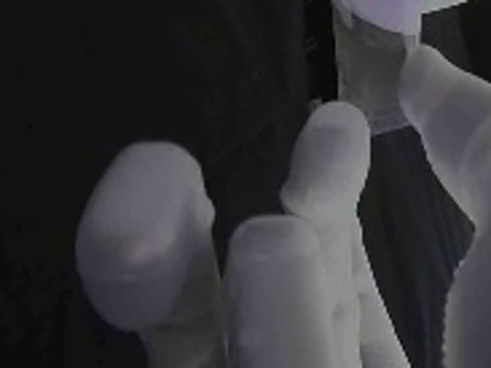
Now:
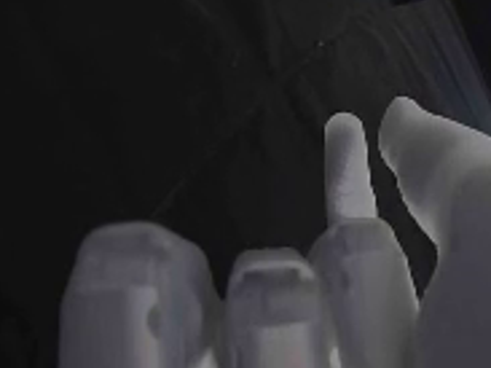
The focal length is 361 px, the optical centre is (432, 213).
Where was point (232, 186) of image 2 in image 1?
[230, 196]
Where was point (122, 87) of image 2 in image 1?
[144, 72]
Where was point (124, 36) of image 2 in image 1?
[155, 23]
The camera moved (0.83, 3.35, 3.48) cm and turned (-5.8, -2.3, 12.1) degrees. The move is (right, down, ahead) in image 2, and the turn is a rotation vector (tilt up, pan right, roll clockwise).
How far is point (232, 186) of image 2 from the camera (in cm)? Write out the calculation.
Match in image 1: (230, 196)
Lens distortion: too large to triangulate
Depth by eye: about 69.2 cm
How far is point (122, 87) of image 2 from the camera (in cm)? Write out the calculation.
Match in image 1: (144, 72)
Lens distortion: too large to triangulate
Depth by eye: about 48.5 cm
